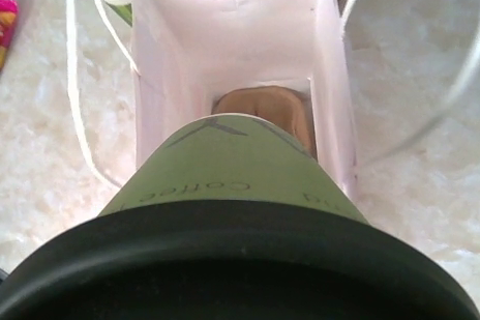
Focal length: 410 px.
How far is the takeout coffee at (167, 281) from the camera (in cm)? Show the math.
True size ≈ 7.0 cm
Edges: (5, 281), (455, 281)
Size in the image = 455 - 5 = 450 px
Depth = focal length · true size / size in the image = 410 · 7.0 / 450 = 6.4 cm
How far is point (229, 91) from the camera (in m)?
0.450
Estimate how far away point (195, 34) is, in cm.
32.3
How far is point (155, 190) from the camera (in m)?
0.083
